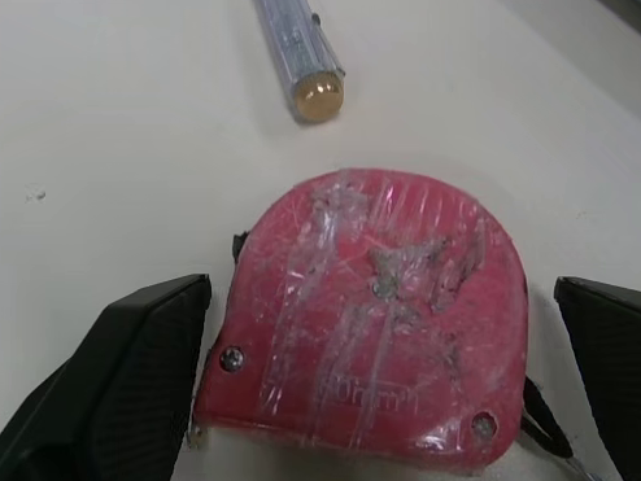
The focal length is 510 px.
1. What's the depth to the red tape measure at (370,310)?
Roughly 8.5 centimeters
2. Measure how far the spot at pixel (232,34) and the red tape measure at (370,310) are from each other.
Roughly 9.2 centimeters
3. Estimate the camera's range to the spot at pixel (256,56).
Roughly 13.6 centimeters
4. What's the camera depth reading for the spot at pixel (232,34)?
Roughly 13.9 centimeters
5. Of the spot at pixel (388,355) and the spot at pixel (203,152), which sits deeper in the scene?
The spot at pixel (203,152)
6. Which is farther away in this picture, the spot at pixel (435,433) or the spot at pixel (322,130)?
The spot at pixel (322,130)
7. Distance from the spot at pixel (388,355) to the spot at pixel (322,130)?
Roughly 6.3 centimeters
